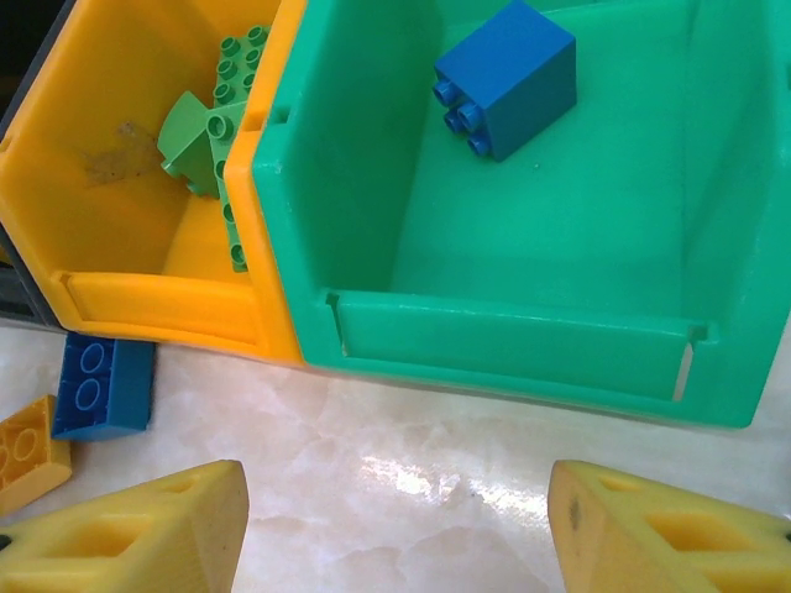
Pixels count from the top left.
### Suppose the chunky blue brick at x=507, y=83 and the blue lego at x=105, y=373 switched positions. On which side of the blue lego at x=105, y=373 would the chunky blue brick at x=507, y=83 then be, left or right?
left

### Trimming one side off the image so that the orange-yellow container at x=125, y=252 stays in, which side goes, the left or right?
right

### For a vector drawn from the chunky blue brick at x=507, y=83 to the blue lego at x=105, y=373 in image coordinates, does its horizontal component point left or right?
left

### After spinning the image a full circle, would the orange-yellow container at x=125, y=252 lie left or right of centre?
left

